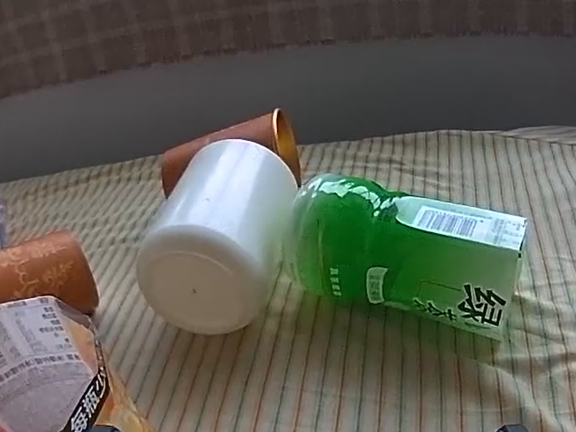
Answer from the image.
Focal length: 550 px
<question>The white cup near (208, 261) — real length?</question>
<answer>0.112 meters</answer>
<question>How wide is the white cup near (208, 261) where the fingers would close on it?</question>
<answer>0.068 meters</answer>
